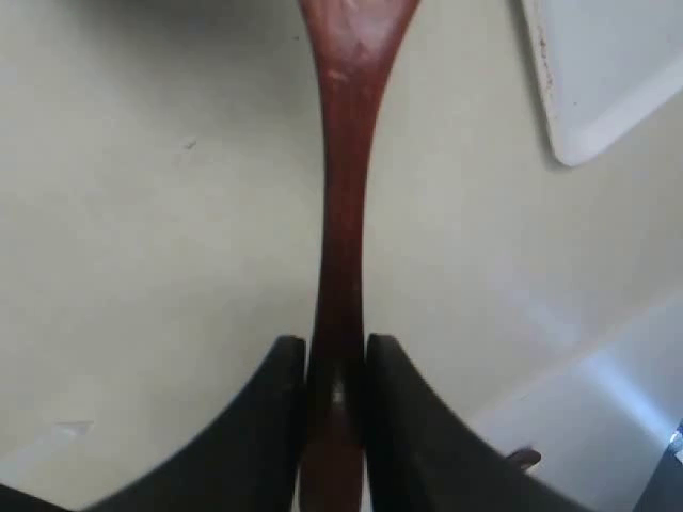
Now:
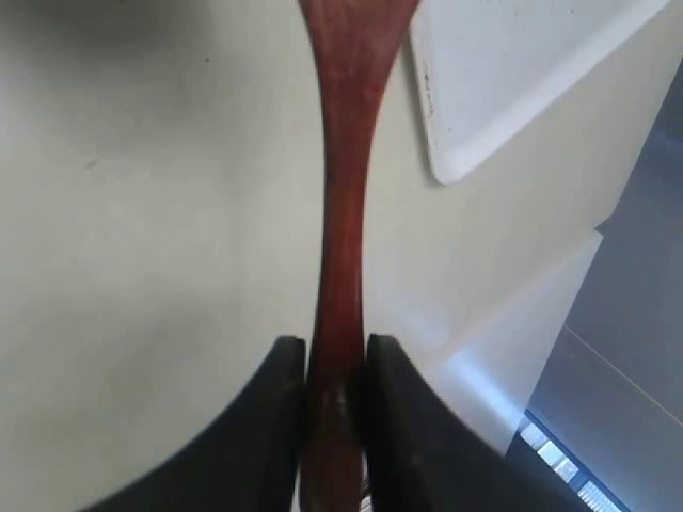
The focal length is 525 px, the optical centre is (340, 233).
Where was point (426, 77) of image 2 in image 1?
[541, 43]
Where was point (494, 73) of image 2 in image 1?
[630, 34]
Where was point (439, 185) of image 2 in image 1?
[563, 166]
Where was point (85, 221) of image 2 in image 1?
[188, 203]
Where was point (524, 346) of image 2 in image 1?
[678, 353]
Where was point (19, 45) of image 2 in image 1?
[118, 34]
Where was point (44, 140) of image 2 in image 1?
[146, 125]
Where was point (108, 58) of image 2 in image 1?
[200, 42]
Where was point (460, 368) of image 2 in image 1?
[596, 373]
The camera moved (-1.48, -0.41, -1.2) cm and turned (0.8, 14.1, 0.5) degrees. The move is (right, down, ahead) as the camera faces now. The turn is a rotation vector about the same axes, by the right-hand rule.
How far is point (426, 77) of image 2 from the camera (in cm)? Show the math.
Match in image 1: (541, 43)
Lens distortion: small
With the camera's turn undone = (541, 43) rotated by (-0.8, -14.1, -0.5) degrees = (401, 61)
Disparity in x = 401 − 426 = -25 px
Pixels from centre = 401 − 340 = 61 px
Depth = (focal length × move right − pixels from centre × move ahead) ÷ disparity = (525 × (-1.48) − 61 × (-1.2)) ÷ (-25) = (-777 − (-73.2)) ÷ (-25) = -703.8 ÷ (-25) = 28.2 cm
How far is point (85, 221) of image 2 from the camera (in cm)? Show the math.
Match in image 1: (188, 203)
Lens distortion: small
With the camera's turn undone = (188, 203) rotated by (-0.8, -14.1, -0.5) degrees = (34, 210)
Disparity in x = 34 − 85 = -51 px
Pixels from centre = 34 − 340 = -306 px
Depth = (focal length × move right − pixels from centre × move ahead) ÷ disparity = (525 × (-1.48) − (-306) × (-1.2)) ÷ (-51) = (-777 − 367.2) ÷ (-51) = -1144.2 ÷ (-51) = 22.4 cm
